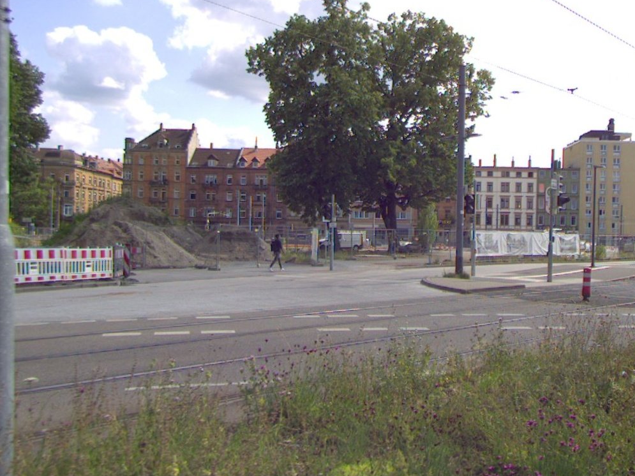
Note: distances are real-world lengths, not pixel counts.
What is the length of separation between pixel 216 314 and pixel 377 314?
2.81 m

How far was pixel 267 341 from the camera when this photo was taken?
27.8 ft

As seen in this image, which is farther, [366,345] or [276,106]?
[276,106]

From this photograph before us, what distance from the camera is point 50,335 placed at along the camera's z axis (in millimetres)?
8772

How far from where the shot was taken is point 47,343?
8.16m

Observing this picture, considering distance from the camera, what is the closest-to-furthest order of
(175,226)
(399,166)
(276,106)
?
(175,226) → (399,166) → (276,106)

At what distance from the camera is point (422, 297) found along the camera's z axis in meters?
14.4

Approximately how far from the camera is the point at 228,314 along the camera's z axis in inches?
433

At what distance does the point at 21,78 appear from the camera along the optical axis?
39115mm

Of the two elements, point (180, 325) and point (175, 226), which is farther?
point (175, 226)

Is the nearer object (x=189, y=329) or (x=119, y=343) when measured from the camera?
(x=119, y=343)

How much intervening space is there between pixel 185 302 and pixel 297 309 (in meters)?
2.47

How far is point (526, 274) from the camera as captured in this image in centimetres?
2197

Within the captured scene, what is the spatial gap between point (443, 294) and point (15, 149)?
4088 cm

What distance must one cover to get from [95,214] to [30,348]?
3656cm

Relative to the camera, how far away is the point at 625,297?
1496 centimetres

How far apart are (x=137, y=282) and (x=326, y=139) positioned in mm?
35159

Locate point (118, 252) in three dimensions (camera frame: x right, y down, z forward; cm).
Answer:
(-662, 48, 2177)

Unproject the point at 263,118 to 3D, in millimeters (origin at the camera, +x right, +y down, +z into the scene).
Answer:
(-4667, -10261, 56543)

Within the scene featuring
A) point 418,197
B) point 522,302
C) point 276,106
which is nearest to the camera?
point 522,302

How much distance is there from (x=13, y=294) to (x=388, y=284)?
9388 millimetres

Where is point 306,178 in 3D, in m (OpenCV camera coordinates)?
(-0.88, -4.73, 52.63)

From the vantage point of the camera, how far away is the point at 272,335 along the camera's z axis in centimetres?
884
